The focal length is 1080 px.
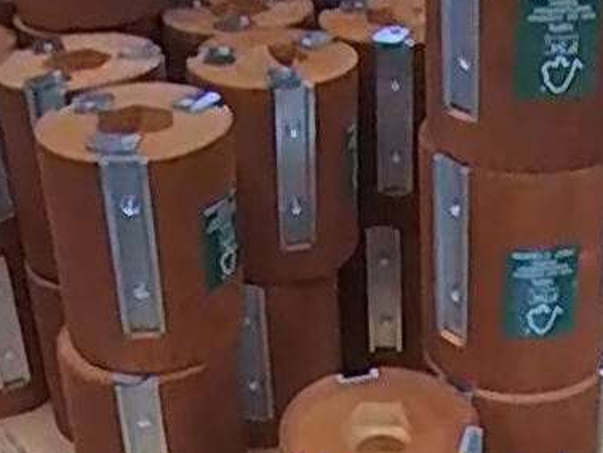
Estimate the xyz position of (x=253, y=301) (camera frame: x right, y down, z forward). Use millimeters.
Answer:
(-24, 37, 531)

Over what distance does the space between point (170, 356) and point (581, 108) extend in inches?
7.91

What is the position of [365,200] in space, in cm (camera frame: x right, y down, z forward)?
(3.3, -1.3, 56.2)

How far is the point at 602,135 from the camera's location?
15.60 inches

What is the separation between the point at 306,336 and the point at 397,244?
70 millimetres

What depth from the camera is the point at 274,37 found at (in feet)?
1.78

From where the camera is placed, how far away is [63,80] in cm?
50.1

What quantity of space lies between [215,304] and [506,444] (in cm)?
13.5

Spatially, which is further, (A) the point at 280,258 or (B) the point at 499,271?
(A) the point at 280,258

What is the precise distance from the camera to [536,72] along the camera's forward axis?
38.0 cm

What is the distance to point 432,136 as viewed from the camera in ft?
1.38

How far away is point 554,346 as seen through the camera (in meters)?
0.43

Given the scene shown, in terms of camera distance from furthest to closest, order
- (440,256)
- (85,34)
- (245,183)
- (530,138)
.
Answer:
(85,34) → (245,183) → (440,256) → (530,138)

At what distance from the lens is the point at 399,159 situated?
22.01 inches

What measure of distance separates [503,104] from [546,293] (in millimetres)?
81

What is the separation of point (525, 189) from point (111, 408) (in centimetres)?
20.7

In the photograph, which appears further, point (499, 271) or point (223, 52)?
point (223, 52)

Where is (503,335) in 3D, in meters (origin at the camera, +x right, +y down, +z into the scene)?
(0.081, 0.044, 0.433)

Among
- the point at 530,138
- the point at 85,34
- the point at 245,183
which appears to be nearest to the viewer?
the point at 530,138

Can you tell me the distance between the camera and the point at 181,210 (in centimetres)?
43.7

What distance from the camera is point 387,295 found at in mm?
593

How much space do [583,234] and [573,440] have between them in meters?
0.10

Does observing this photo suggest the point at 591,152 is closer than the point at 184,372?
Yes
